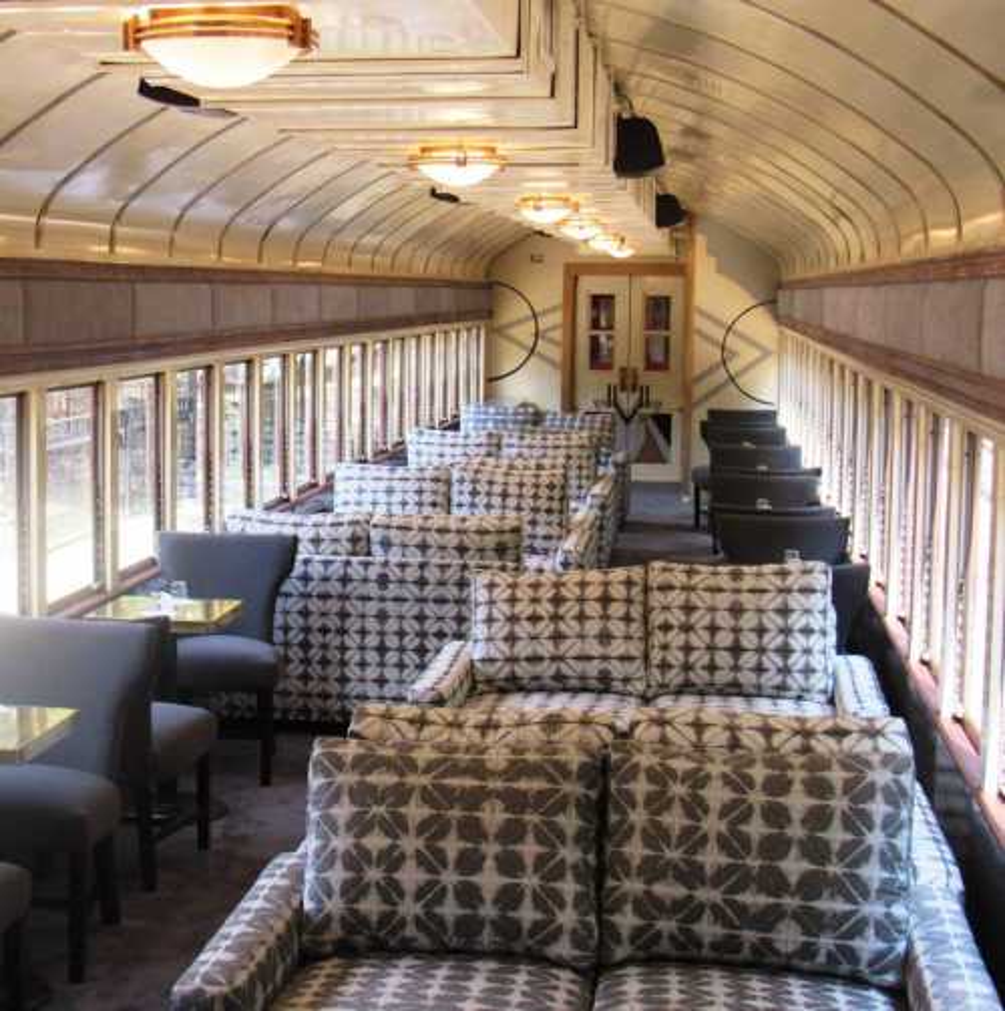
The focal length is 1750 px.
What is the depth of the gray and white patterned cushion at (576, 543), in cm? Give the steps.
Edges: (581, 510), (581, 568)
Real span ≈ 29.3 cm
Span in pixels = 568 - 510 = 58 px
Depth = focal length × real span / span in pixels = 1750 × 29.3 / 58 = 884.1 cm
